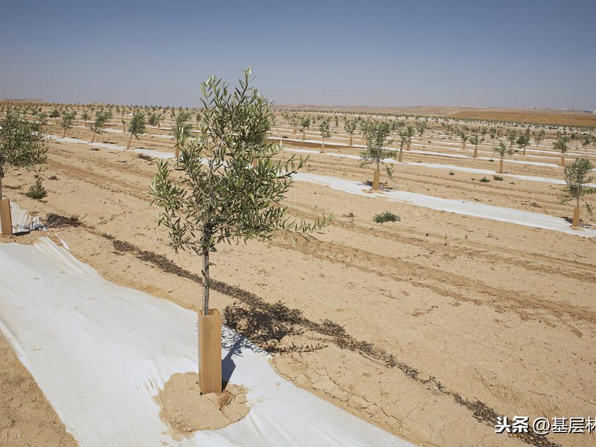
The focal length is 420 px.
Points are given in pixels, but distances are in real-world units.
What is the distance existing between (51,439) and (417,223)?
56.6 feet

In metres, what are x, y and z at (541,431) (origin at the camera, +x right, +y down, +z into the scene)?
(4.33, 3.70, 7.44)

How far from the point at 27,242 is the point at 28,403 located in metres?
9.37

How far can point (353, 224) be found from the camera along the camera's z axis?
20.0 metres

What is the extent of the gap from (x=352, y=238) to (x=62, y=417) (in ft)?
41.6

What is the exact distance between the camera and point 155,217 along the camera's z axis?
19213 mm

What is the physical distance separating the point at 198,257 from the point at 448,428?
10044mm

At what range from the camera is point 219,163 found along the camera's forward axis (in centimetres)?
662

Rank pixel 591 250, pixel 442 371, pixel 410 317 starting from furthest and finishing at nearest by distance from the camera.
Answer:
pixel 591 250 → pixel 410 317 → pixel 442 371

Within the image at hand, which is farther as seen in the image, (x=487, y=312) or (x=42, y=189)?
(x=42, y=189)

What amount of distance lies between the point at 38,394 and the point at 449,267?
494 inches

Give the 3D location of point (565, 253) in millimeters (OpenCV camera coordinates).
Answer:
(10791, 1203, 16864)

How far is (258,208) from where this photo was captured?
662cm

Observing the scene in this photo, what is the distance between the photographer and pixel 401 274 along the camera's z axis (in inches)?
553

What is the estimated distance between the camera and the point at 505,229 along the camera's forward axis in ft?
64.9

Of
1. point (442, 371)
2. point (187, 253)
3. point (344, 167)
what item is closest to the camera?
point (442, 371)

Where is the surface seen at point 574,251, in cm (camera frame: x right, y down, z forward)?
(1137, 114, 1718)

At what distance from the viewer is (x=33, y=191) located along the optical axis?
2127cm

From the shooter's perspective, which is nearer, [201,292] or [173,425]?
[173,425]

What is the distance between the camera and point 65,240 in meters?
15.4

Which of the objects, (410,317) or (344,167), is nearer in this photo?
(410,317)

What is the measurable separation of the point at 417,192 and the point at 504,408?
812 inches

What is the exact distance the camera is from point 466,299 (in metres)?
12.4
